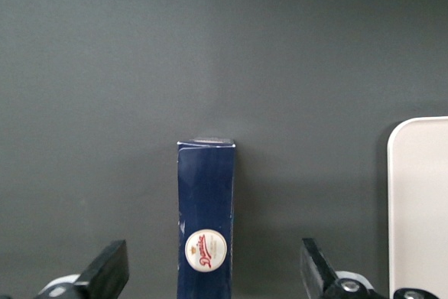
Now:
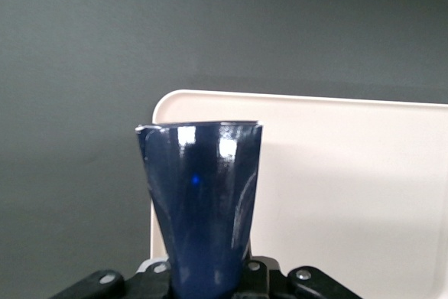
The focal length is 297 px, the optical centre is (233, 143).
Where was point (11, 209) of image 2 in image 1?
[264, 246]
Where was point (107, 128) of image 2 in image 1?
[348, 160]
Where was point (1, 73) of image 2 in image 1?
[253, 119]
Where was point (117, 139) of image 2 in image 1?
[358, 170]
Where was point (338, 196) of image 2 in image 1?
out of view
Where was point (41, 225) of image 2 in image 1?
[292, 259]
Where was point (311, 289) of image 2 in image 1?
on the gripper
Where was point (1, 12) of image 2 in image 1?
[253, 65]
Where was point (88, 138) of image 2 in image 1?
[331, 172]
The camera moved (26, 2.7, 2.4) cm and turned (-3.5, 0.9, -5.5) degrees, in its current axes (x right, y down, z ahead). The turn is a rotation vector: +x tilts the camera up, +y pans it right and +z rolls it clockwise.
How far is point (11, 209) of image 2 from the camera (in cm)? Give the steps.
Same point in image 1: (264, 246)
Lens distortion: small
Without the rotation = (264, 246) rotated by (3.5, -0.9, 5.5) degrees = (250, 228)
Parallax in x = 250 − 11 = 239 px
Pixels from centre = 250 − 233 = 17 px
Depth = (focal length × move right − pixels from centre × move ahead) ÷ parallax = (297 × 26 − 17 × 2.4) ÷ 239 = (7722 − 40.8) ÷ 239 = 7681.2 ÷ 239 = 32.1 cm
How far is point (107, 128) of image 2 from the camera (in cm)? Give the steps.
Same point in image 1: (348, 160)
Lens distortion: small
Without the rotation = (348, 160) rotated by (3.5, -0.9, 5.5) degrees = (341, 152)
Parallax in x = 341 − 107 = 234 px
Pixels from centre = 341 − 233 = 108 px
Depth = (focal length × move right − pixels from centre × move ahead) ÷ parallax = (297 × 26 − 108 × 2.4) ÷ 234 = (7722 − 259.2) ÷ 234 = 7462.8 ÷ 234 = 31.9 cm
